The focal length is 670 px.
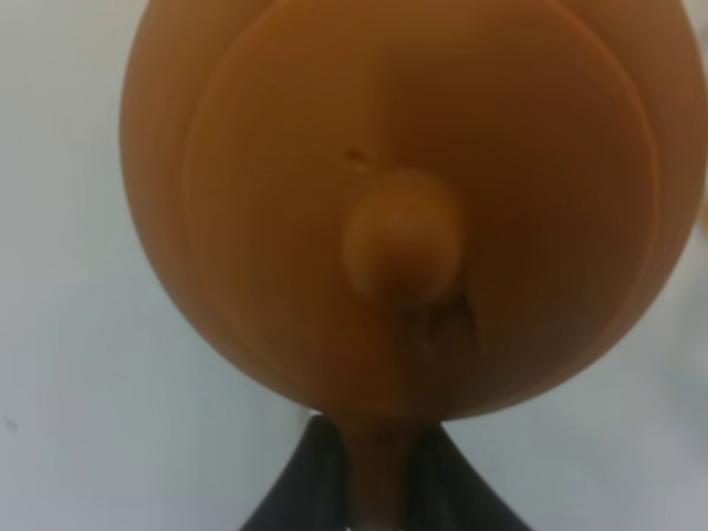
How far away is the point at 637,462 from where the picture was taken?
211 millimetres

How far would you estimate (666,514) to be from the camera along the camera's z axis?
204 millimetres

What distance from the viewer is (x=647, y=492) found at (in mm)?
208

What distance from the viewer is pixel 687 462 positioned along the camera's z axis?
199 mm
